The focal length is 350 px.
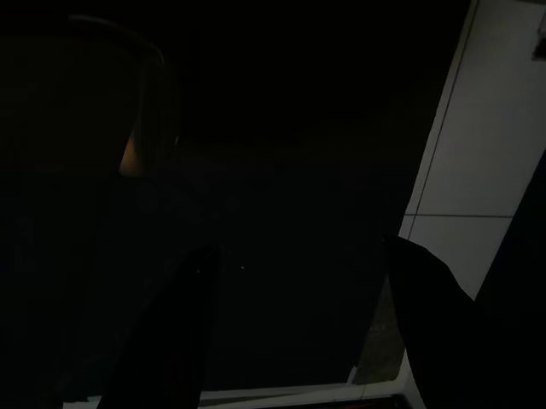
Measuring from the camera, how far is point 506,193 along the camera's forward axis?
682mm

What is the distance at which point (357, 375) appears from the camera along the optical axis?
2.611ft

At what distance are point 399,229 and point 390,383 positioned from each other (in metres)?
0.418

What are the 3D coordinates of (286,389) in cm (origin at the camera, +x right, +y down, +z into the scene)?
(2.8, 43.2, 77.8)

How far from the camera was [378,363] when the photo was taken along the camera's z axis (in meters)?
0.794

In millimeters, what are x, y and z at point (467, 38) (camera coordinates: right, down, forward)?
(305, -253, 543)

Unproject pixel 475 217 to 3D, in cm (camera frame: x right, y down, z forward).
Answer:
(40.6, 3.7, 69.1)

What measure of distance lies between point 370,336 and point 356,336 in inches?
1.37

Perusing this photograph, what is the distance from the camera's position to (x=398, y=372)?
0.815 m

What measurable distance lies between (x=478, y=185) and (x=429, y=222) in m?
0.116

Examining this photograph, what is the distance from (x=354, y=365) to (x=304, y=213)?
423 millimetres

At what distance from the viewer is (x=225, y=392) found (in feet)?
2.471

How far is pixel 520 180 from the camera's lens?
2.216 ft

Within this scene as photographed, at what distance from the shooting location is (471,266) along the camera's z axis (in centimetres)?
73.6

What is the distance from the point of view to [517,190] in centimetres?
68.3

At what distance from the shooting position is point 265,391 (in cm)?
77.3

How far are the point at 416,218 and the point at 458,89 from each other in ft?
0.788

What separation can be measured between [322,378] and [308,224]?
0.409 m
